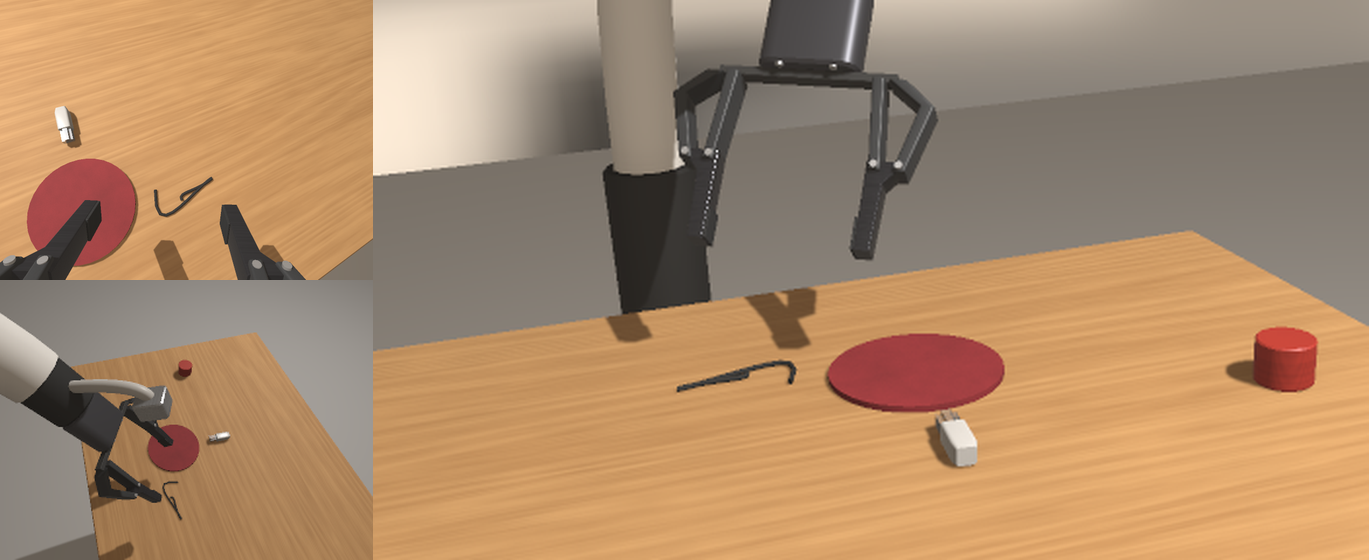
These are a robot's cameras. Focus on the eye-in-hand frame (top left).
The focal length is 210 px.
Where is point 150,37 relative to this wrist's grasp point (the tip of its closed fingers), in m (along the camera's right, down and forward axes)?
(-0.035, -0.207, 0.158)

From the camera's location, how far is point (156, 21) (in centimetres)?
32.3

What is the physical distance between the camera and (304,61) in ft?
1.09

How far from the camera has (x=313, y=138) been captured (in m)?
0.28

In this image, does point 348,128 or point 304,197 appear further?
point 348,128

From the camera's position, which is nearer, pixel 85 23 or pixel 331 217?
pixel 331 217

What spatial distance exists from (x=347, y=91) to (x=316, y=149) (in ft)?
0.41

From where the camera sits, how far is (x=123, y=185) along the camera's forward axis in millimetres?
225

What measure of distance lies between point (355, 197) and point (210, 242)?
193mm

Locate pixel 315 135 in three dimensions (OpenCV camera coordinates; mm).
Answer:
(177, -6, 284)

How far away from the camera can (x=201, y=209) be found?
0.756ft

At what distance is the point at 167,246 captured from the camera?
8.38 inches

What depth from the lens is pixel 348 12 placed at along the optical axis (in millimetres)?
393

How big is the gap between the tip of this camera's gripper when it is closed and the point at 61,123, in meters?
0.16

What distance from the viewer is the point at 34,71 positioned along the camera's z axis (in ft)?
0.87

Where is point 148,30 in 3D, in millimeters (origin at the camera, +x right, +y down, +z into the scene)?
(-58, -167, 315)

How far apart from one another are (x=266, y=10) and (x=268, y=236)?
14.40 inches

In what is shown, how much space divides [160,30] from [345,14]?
13.95 inches

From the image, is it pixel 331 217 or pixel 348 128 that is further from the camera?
pixel 348 128

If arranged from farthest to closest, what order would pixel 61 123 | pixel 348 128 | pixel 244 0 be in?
1. pixel 244 0
2. pixel 348 128
3. pixel 61 123

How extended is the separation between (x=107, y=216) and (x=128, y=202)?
0.079 feet

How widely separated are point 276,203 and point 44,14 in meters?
0.41

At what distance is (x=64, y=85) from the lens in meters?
0.26

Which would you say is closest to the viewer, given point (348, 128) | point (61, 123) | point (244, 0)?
point (61, 123)

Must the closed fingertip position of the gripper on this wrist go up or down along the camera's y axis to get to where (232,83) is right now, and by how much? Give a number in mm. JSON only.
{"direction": "up", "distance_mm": 135}

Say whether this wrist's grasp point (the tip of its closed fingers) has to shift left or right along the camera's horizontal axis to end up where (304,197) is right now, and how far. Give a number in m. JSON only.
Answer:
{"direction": "right", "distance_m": 0.161}

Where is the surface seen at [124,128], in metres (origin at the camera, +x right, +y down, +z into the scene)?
(-0.076, -0.015, 0.253)
